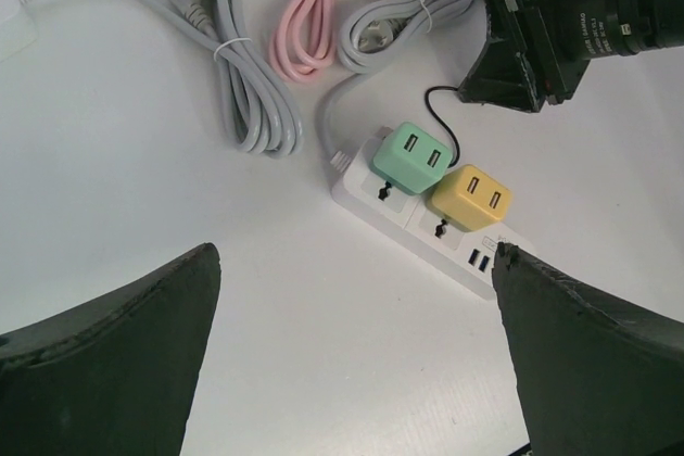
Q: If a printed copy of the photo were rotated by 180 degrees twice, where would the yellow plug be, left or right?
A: right
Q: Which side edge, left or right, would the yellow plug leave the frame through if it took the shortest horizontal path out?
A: right
